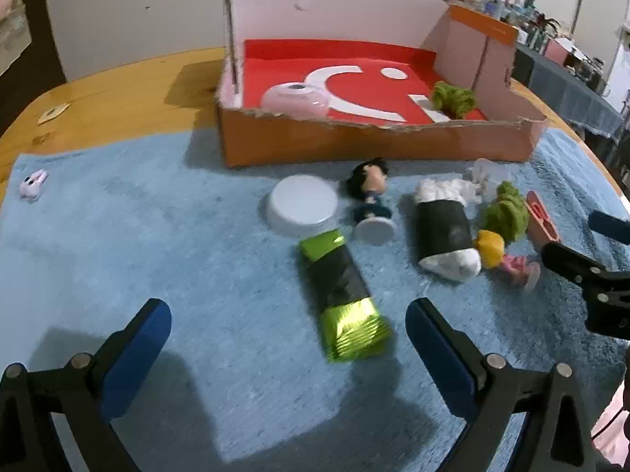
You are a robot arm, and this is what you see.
(1) What gripper opening do I need for the white lid at (304,203)?
Solution: A gripper closing on the white lid at (304,203) needs an opening of about 37 millimetres.
(2) What's the depth to the green fuzzy ball at (456,101)?
Solution: By my estimate, the green fuzzy ball at (456,101) is 218 millimetres from the camera.
(3) Range to the dark-haired figurine?
Solution: Seen from the camera, the dark-haired figurine lies at a depth of 155 millimetres.
